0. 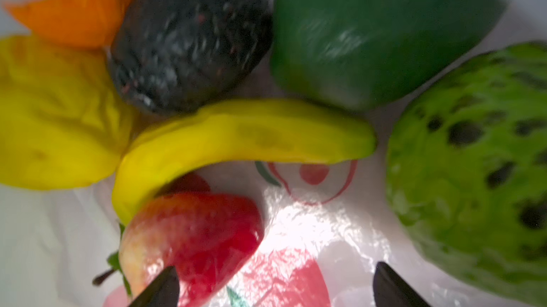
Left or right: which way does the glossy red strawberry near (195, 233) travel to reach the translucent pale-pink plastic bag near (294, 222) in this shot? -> Right.
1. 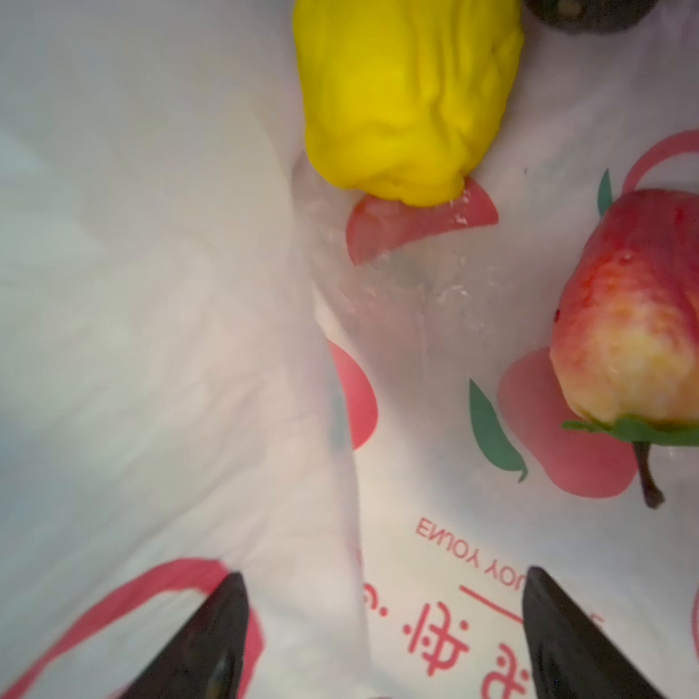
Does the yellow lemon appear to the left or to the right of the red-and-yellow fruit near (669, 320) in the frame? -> Left.
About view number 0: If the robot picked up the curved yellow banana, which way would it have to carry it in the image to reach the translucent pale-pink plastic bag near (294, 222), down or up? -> Down.
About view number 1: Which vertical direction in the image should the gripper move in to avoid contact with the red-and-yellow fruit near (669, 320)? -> Down.
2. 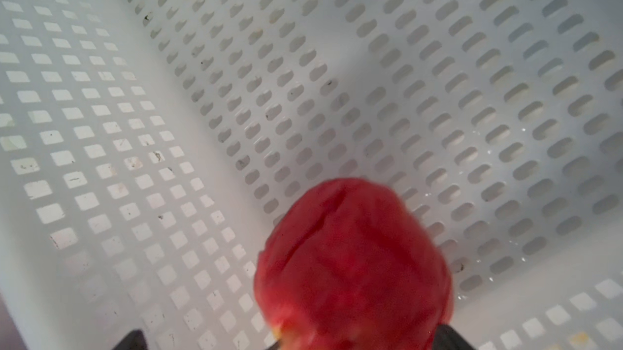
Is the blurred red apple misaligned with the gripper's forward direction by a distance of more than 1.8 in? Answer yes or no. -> No.
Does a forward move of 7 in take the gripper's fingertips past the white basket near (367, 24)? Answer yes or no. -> Yes.
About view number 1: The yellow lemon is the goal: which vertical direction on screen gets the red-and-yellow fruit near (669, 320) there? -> Up.
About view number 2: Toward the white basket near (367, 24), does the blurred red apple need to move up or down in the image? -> Up.
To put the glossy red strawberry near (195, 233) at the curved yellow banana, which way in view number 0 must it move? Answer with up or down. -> Up.
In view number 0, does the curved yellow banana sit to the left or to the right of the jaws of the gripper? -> Left.
